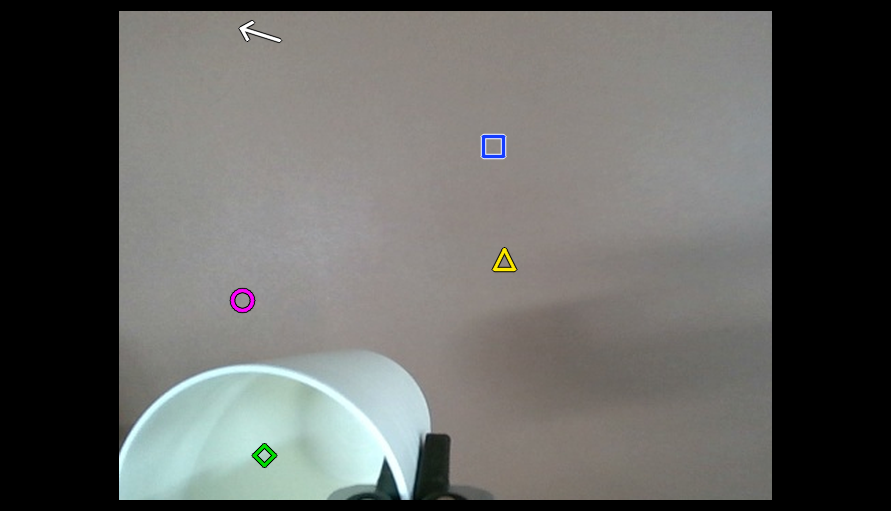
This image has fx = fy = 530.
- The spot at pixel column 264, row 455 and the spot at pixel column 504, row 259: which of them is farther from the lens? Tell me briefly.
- My answer is the spot at pixel column 504, row 259.
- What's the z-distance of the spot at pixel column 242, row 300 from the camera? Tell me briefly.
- Somewhere near 15.5 inches.
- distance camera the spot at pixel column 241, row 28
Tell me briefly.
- Looks like 15.4 inches.
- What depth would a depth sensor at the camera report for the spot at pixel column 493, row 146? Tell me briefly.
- The camera is 14.8 inches from the spot at pixel column 493, row 146.
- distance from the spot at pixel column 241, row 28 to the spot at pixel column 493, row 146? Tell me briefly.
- It's about 8.0 inches.
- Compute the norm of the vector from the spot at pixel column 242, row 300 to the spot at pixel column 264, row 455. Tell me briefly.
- Roughly 9.2 inches.
